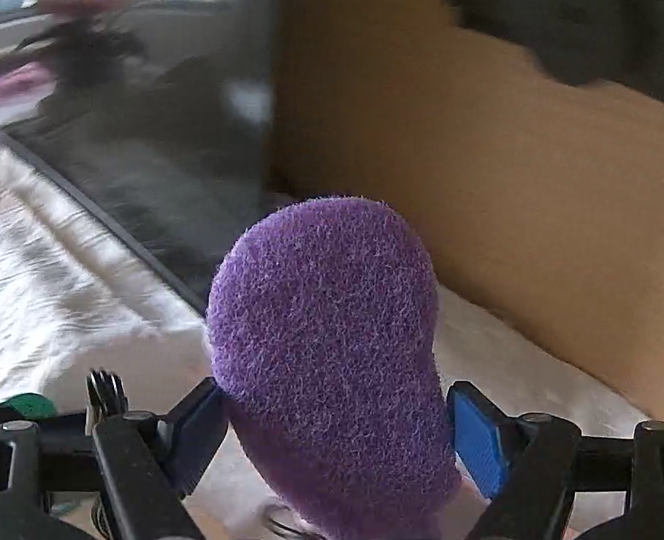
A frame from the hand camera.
**Would you say the spot at pixel (14, 332) sits under 690 millimeters away from the camera? True or false?**
true

**Would you say the spot at pixel (360, 454) sits under 70 millimeters away from the camera? True or false?**
false

**Would you say the spot at pixel (450, 128) sits under 200 millimeters away from the camera? True or false?**
false

**Would you say the spot at pixel (461, 199) sits under 200 millimeters away from the camera? True or false?**
false

**Would you say the spot at pixel (567, 378) sits under 200 millimeters away from the camera? True or false?**
false

**Would you say the spot at pixel (41, 386) sits under 200 millimeters away from the camera? True or false?**
false

**distance from camera to the spot at pixel (464, 376), in mm?**
I'd say 376 millimeters.

**Estimate the real-world distance between the spot at pixel (461, 199) and the spot at pixel (464, 376). Report lengths in mm.**
Around 126 millimeters, point to point.

